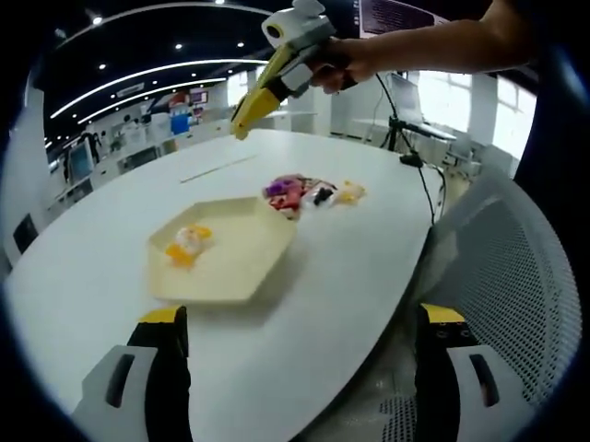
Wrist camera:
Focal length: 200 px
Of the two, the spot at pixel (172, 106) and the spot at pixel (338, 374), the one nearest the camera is the spot at pixel (338, 374).
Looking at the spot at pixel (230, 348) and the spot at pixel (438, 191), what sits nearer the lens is the spot at pixel (230, 348).
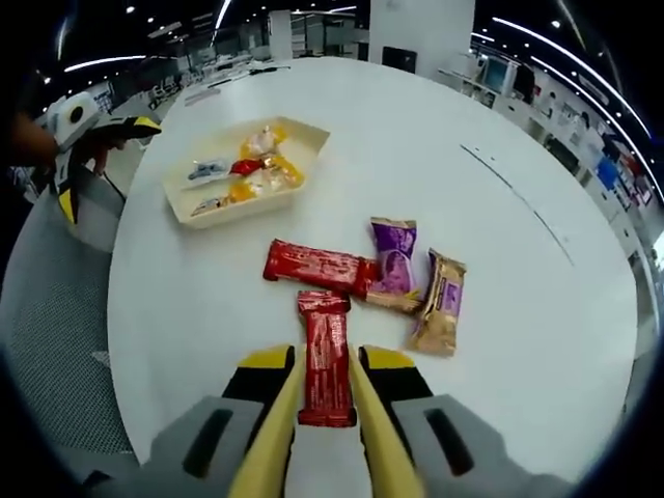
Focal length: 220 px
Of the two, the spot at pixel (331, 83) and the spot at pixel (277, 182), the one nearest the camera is the spot at pixel (277, 182).
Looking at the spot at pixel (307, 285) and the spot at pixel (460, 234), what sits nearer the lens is the spot at pixel (307, 285).
